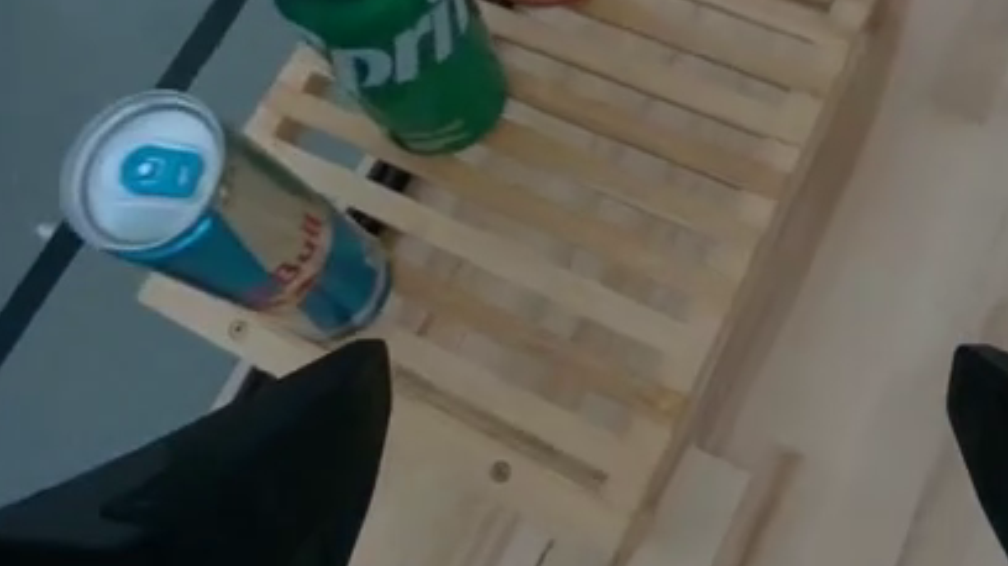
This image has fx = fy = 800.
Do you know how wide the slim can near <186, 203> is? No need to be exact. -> approx. 5 centimeters
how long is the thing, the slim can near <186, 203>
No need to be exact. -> approx. 13 centimeters
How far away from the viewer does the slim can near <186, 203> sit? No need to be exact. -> approx. 23 centimeters
